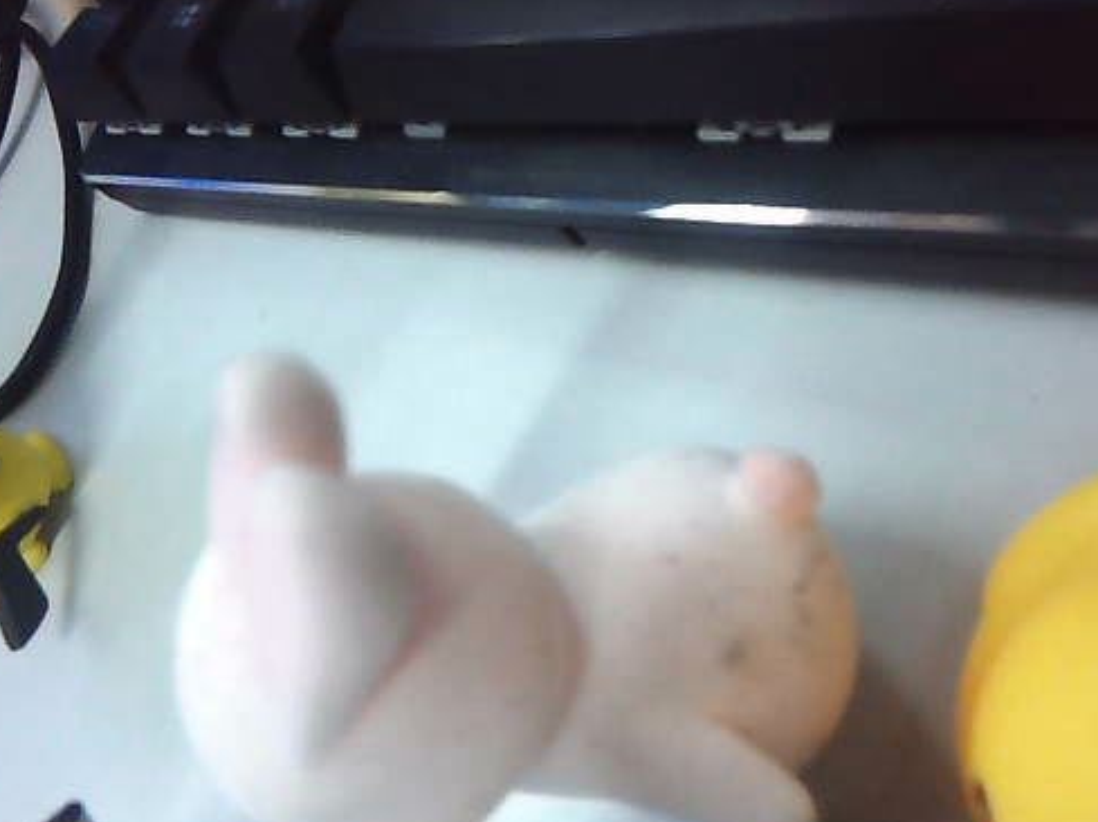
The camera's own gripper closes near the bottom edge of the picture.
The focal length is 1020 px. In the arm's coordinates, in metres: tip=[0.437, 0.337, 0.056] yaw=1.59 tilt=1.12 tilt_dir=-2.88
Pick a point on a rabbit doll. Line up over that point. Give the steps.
Rabbit doll: at (486, 652)
Where the gripper would land: (422, 818)
Offset right in the picture ~ 0.016 m
Offset up in the picture ~ 0.010 m
Picture right, in the arm's axes = (cos(yaw), sin(yaw)) = (cos(1.59), sin(1.59)) = (-0.019, 1.000)
Picture up, in the arm's axes = (-sin(yaw), cos(yaw)) = (-1.000, -0.019)
Move = offset right * picture right + offset up * picture up = 0.016 * (-0.019, 1.000) + 0.010 * (-1.000, -0.019) = (-0.010, 0.016) m
New position = tip + move = (0.437, 0.337) + (-0.010, 0.016) = (0.427, 0.353) m
Length of the move = sqrt((-0.010)**2 + 0.016**2) = 0.019 m
Lined up already (within 0.02 m)? 0.019 < 0.02, so yes
